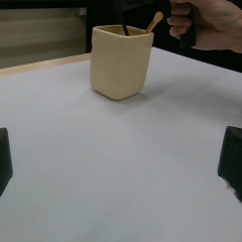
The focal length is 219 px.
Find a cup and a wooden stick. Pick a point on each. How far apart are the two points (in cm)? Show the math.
Cup: pixel (117, 62), depth ~ 33.9 cm
Wooden stick: pixel (154, 21), depth ~ 32.9 cm
Gap in the image plane ~ 8.1 cm
Depth gap = 33.9 - 32.9 = 1.0 cm
Straight-line distance = sqrt(gap in the image plane**2 + depth gap**2) = sqrt(8.1**2 + 1.0**2) = 8.2 cm
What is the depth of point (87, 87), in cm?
42.1
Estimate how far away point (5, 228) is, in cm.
17.7
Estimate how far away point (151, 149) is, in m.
0.28
